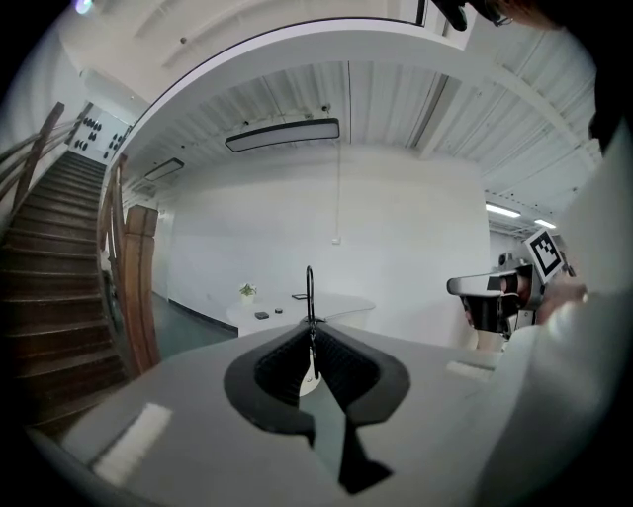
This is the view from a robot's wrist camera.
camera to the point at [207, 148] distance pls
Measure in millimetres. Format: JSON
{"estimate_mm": 1697}
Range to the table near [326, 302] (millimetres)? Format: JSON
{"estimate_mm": 1227}
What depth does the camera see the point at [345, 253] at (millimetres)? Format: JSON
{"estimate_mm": 1598}
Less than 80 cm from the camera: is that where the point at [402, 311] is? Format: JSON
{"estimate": false}
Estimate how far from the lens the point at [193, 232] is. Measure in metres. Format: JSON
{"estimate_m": 2.078}
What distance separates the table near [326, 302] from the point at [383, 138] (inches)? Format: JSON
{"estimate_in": 81.1}
